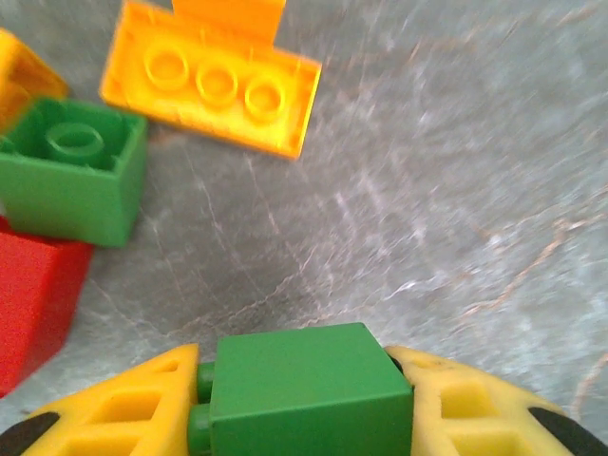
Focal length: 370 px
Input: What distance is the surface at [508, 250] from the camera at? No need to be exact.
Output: 16 centimetres
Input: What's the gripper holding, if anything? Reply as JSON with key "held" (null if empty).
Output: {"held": "green toy block"}
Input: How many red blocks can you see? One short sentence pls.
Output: There is one red block.
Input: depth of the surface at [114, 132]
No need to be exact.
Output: 11 centimetres
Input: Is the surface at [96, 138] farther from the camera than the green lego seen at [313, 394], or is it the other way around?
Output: the surface at [96, 138]
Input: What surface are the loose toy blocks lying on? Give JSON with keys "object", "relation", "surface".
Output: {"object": "loose toy blocks", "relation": "on", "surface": "grey marbled surface"}
